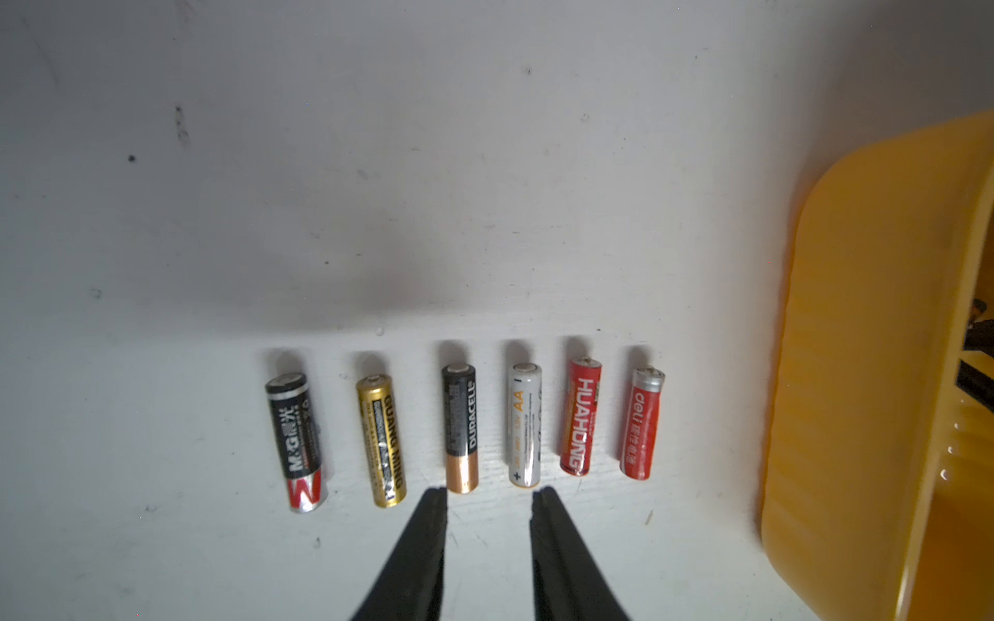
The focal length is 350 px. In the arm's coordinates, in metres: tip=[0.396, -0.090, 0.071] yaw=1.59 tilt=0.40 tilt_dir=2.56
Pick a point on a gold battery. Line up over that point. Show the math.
Gold battery: at (374, 389)
Spot straight below the gripper: (467, 425)
Offset right in the image ~ -0.034 m
Offset up in the image ~ 0.017 m
Image right, in the arm's axes = (cos(yaw), sin(yaw)) = (cos(1.59), sin(1.59)) = (-0.019, 1.000)
Image up, in the arm's axes = (-sin(yaw), cos(yaw)) = (-1.000, -0.019)
Move = offset right * image right + offset up * image up = -0.034 * (-0.019, 1.000) + 0.017 * (-1.000, -0.019) = (-0.016, -0.034) m
New position = tip + move = (0.396, -0.090) + (-0.016, -0.034) = (0.380, -0.124) m
Length of the move = sqrt((-0.016)**2 + (-0.034)**2) = 0.038 m
Lined up to begin with (within 0.02 m)? 0.038 >= 0.02, so no
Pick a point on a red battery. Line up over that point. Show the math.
Red battery: at (585, 367)
Spot straight below the gripper: (467, 425)
Offset right in the image ~ 0.050 m
Offset up in the image ~ 0.018 m
Image right, in the arm's axes = (cos(yaw), sin(yaw)) = (cos(1.59), sin(1.59)) = (-0.019, 1.000)
Image up, in the arm's axes = (-sin(yaw), cos(yaw)) = (-1.000, -0.019)
Move = offset right * image right + offset up * image up = 0.050 * (-0.019, 1.000) + 0.018 * (-1.000, -0.019) = (-0.019, 0.050) m
New position = tip + move = (0.396, -0.090) + (-0.019, 0.050) = (0.377, -0.040) m
Length of the move = sqrt((-0.019)**2 + 0.050**2) = 0.053 m
Lined up to begin with (within 0.02 m)? 0.053 >= 0.02, so no
